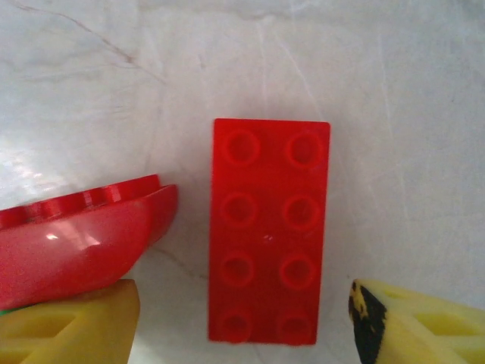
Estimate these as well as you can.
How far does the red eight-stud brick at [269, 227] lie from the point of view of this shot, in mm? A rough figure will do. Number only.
80
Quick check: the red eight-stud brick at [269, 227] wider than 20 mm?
yes
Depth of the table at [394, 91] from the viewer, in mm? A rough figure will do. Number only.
96
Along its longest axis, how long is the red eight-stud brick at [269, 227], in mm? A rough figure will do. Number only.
61
